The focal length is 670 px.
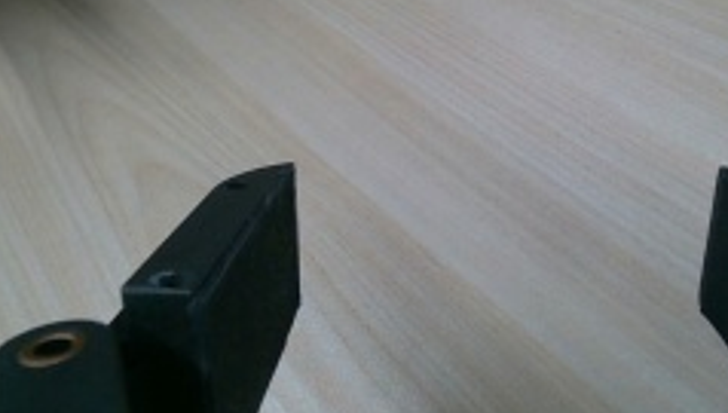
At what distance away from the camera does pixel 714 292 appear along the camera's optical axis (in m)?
0.094

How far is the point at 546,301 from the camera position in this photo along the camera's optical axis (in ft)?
0.452

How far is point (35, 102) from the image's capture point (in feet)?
0.743

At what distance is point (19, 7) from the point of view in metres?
0.262

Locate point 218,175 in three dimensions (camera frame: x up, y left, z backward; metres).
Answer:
(0.009, 0.038, -0.185)

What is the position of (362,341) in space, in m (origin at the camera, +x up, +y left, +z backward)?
(-0.029, 0.000, -0.146)

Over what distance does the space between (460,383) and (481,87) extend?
0.258 ft

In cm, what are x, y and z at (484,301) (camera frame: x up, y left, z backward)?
(-2.0, -2.6, -14.2)

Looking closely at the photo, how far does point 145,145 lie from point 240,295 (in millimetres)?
134

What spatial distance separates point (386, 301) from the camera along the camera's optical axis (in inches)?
5.88

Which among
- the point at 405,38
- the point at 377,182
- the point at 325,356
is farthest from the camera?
the point at 405,38

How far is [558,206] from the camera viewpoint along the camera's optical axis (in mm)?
148

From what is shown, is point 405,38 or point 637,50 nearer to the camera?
point 637,50

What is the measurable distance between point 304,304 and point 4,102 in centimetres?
14.1

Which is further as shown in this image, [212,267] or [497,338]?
[497,338]

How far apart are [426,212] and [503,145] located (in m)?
0.026

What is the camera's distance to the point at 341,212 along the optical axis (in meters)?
0.166

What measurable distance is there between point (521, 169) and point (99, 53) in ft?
0.501

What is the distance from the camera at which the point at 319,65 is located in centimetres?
19.6

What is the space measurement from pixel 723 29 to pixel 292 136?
0.117m

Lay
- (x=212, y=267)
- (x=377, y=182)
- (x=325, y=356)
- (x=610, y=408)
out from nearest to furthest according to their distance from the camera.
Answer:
(x=212, y=267) → (x=610, y=408) → (x=325, y=356) → (x=377, y=182)

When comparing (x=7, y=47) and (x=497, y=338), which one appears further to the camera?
(x=7, y=47)

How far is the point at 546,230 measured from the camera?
0.146 metres
